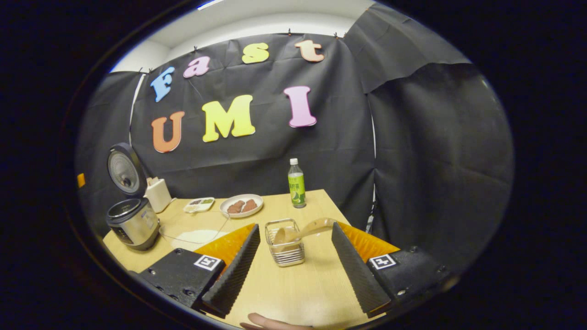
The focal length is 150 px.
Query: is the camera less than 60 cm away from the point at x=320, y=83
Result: No.
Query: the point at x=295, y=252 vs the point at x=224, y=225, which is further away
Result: point at x=224, y=225
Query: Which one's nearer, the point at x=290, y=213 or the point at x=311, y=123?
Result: point at x=290, y=213
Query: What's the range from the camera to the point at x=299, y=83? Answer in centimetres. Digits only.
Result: 81.9
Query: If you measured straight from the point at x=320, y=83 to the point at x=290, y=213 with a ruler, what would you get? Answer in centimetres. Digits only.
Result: 89.0
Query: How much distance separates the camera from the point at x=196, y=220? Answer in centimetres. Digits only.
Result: 48.8
